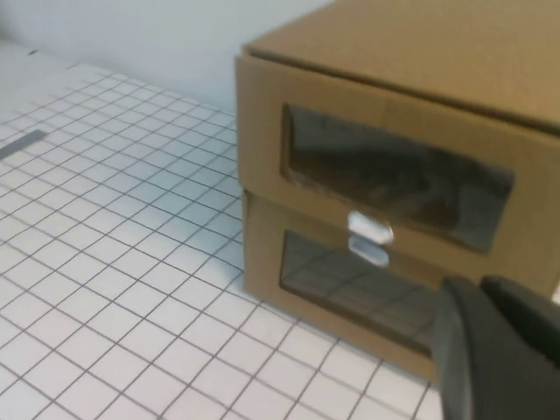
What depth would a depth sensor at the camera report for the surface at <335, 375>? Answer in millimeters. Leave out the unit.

508

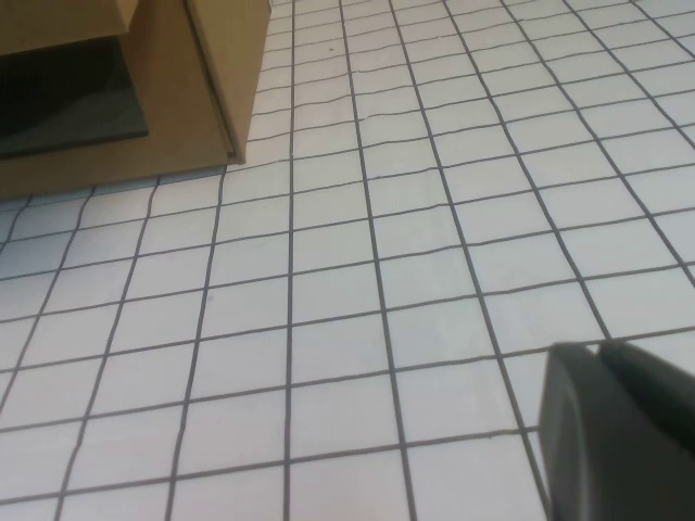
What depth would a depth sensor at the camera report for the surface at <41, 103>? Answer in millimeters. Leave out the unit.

427

